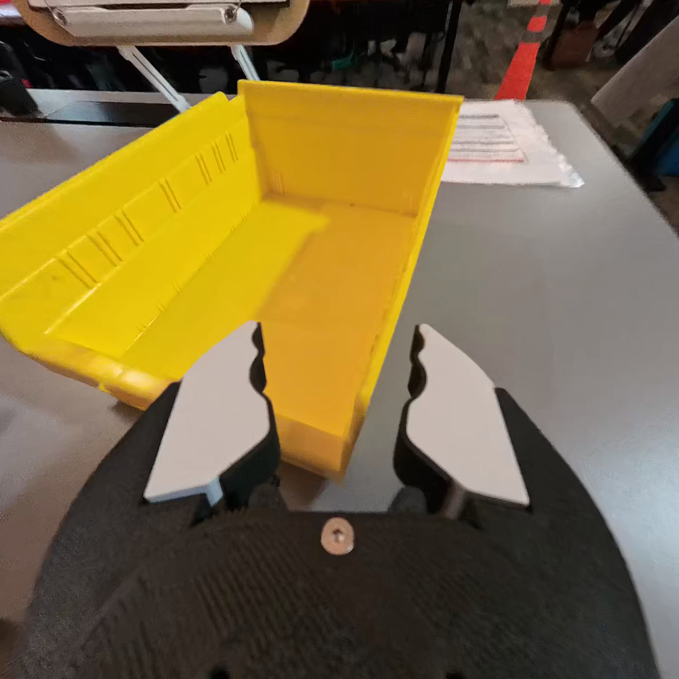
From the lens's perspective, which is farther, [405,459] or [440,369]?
[440,369]

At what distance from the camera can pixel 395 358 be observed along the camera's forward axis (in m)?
0.214

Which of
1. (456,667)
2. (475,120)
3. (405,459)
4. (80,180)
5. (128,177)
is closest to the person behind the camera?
(456,667)

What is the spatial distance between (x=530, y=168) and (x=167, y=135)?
41.6 centimetres

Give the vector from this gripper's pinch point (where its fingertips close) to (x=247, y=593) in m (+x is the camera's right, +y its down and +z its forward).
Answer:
(-0.014, 0.046, -0.102)

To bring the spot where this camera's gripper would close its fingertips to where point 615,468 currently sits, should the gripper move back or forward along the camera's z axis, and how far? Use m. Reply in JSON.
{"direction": "forward", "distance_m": 0.020}

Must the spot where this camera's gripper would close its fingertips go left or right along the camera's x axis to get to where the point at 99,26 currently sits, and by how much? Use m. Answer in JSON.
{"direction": "left", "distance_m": 0.258}

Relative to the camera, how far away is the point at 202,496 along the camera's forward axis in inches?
2.38

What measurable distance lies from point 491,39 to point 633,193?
5.376 meters

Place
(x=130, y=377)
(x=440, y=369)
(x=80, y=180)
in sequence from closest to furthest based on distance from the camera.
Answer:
(x=440, y=369) → (x=130, y=377) → (x=80, y=180)

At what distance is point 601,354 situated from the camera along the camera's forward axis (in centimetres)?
20.9

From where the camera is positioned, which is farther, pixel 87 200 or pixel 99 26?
pixel 99 26

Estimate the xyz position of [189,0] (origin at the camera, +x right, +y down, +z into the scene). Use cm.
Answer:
(-15.2, -34.5, 29.0)

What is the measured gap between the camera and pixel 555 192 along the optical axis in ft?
1.105

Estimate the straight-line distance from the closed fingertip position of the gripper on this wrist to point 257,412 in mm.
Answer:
75

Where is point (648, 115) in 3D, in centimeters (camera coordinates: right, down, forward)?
(236.8, -171.8, 218.2)

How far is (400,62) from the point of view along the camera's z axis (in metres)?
3.108

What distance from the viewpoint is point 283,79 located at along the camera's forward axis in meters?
2.104

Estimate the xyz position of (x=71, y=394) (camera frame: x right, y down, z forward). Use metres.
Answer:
(-0.194, 0.039, 0.206)

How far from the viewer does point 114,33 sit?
31.2 centimetres

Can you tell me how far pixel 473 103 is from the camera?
1.666 ft

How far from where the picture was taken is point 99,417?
0.640ft

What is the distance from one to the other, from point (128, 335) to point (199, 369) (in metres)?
0.173

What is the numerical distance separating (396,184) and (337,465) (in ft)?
0.910

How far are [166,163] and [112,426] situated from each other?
20.1 cm

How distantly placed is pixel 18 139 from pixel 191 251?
53.0 centimetres

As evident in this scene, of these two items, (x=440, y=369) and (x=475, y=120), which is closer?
(x=440, y=369)
